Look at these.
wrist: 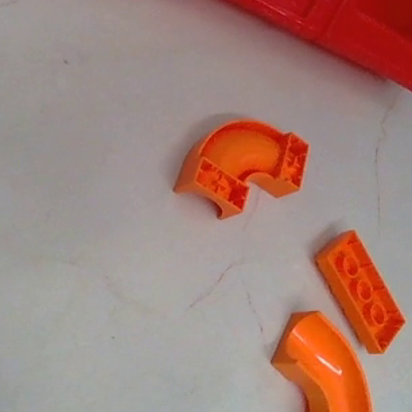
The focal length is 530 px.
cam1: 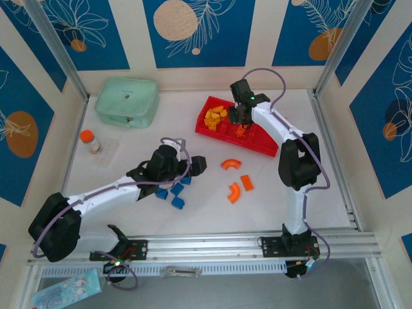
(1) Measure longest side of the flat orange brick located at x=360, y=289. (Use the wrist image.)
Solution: In the real world, the longest dimension of the flat orange brick located at x=360, y=289 is about 6.6 centimetres.
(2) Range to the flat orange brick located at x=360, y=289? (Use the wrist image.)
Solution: Looking through the camera, the flat orange brick located at x=360, y=289 is about 30.0 centimetres away.
